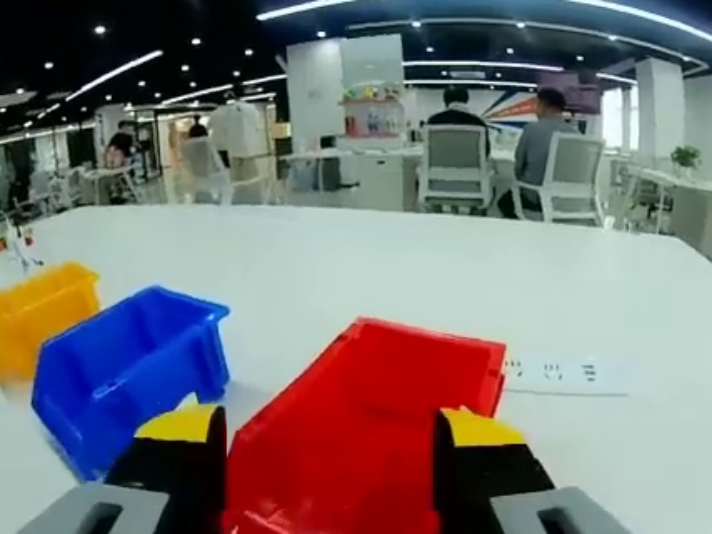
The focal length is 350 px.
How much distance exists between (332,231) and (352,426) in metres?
0.54

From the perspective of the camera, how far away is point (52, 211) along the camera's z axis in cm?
402.6

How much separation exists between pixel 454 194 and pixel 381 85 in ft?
6.14

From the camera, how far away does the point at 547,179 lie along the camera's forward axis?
1855mm

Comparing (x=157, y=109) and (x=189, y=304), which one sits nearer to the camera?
(x=189, y=304)

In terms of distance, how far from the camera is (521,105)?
455.7 centimetres

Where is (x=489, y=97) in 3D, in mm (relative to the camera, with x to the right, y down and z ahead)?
(2081, -2528, 4641)

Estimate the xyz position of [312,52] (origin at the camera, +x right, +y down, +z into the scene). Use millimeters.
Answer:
(-551, -2944, 4172)

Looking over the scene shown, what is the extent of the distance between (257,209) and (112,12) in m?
3.58

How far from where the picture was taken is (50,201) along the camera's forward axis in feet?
13.08

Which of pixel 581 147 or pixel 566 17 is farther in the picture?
pixel 566 17

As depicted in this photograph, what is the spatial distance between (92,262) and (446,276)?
70.4 cm

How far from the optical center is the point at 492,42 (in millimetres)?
4351

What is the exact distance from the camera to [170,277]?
20.83 inches

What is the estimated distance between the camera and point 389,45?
343.9 cm

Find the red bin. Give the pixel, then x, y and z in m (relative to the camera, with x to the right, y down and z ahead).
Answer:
[362, 469], at (0.007, 0.139, 0.213)

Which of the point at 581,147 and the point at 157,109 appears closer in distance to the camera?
the point at 581,147

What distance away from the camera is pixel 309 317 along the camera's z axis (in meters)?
0.42
